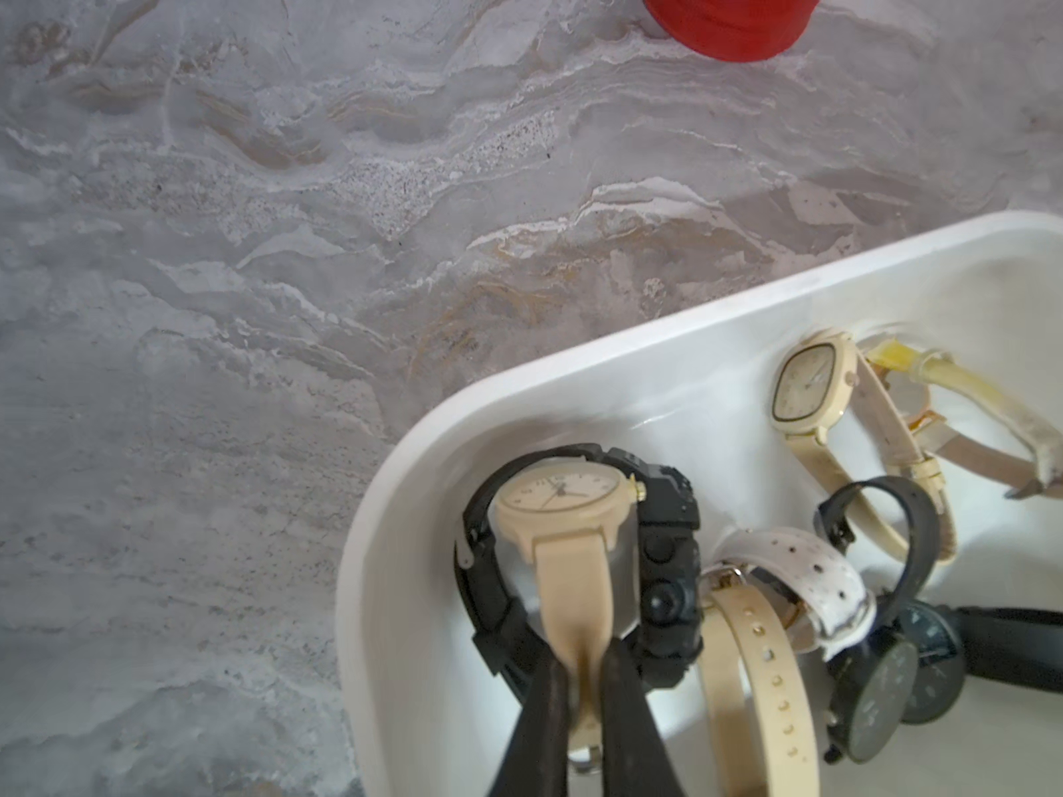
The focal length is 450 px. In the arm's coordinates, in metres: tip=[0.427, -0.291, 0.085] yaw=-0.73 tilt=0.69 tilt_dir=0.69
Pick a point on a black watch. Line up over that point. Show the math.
Black watch: pixel (668, 602)
Spot straight below the gripper: (589, 660)
Error right in the image ≈ 0.020 m
Error up in the image ≈ 0.009 m
Image right, in the arm's axes = (cos(yaw), sin(yaw)) = (cos(-0.73), sin(-0.73)) = (0.745, -0.667)
Image up, in the arm's axes = (-sin(yaw), cos(yaw)) = (0.667, 0.745)
Move = error right × image right + error up × image up = 0.020 × (0.745, -0.667) + 0.009 × (0.667, 0.745) = (0.021, -0.007) m
Target = tip + move = (0.427, -0.291) + (0.021, -0.007) = (0.448, -0.298) m
Distance to move = √(0.021² + (-0.007)²) = 0.022 m
Lined up to begin with (within 0.02 m)? 0.022 ≥ 0.02, so no
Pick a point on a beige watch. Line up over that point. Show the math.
Beige watch: pixel (770, 768)
Spot straight below the gripper: (589, 660)
Error right in the image ≈ 0.047 m
Error up in the image ≈ -0.030 m
Image right, in the arm's axes = (cos(yaw), sin(yaw)) = (cos(-0.73), sin(-0.73)) = (0.745, -0.667)
Image up, in the arm's axes = (-sin(yaw), cos(yaw)) = (0.667, 0.745)
Move = error right × image right + error up × image up = 0.047 × (0.745, -0.667) + (-0.030) × (0.667, 0.745) = (0.015, -0.054) m
Target = tip + move = (0.427, -0.291) + (0.015, -0.054) = (0.442, -0.345) m
Distance to move = √(0.015² + (-0.054)²) = 0.056 m
Lined up to begin with (within 0.02 m)? 0.056 ≥ 0.02, so no
